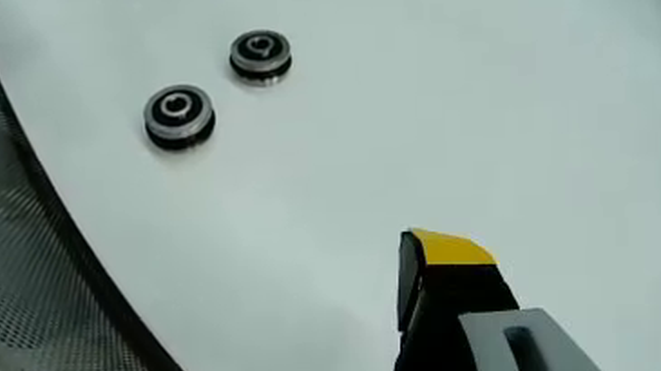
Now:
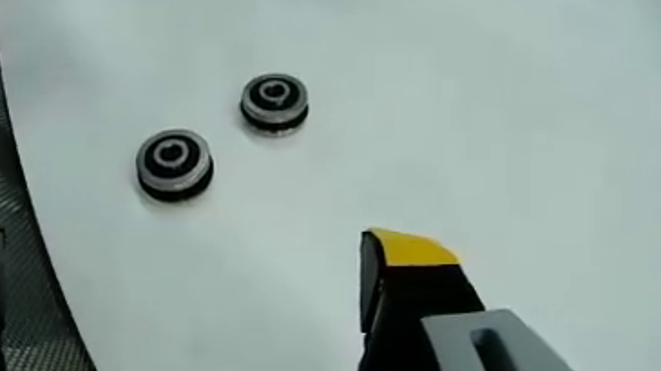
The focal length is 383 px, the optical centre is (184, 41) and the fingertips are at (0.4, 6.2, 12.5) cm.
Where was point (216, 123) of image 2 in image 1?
[210, 77]
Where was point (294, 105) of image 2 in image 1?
[278, 56]
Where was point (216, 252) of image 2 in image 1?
[225, 198]
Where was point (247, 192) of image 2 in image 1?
[245, 139]
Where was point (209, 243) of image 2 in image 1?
[218, 190]
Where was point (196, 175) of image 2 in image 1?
[200, 123]
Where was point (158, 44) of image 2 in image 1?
[142, 17]
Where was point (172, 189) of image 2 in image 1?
[180, 136]
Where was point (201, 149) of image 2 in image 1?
[203, 100]
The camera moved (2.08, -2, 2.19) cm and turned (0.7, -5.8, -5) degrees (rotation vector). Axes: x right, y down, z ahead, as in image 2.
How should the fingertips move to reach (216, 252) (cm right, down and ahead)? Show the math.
Match in image 1: (225, 198)
Lens distortion: too large to triangulate
Depth ≈ 17.2 cm
Right of the camera ≈ 1.6 cm
Down from the camera ≈ 10.7 cm
Offset = (right, down, depth) - fingertips = (1.6, 10.7, 17.2) - (0.4, 6.2, 12.5) = (1.2, 4.5, 4.7) cm
Between the fingers? no
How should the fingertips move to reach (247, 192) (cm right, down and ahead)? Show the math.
Match in image 1: (245, 139)
Lens distortion: too large to triangulate
Depth ≈ 20.0 cm
Right of the camera ≈ 3.5 cm
Down from the camera ≈ 8.4 cm
Offset = (right, down, depth) - fingertips = (3.5, 8.4, 20.0) - (0.4, 6.2, 12.5) = (3.1, 2.2, 7.5) cm
Between the fingers? no
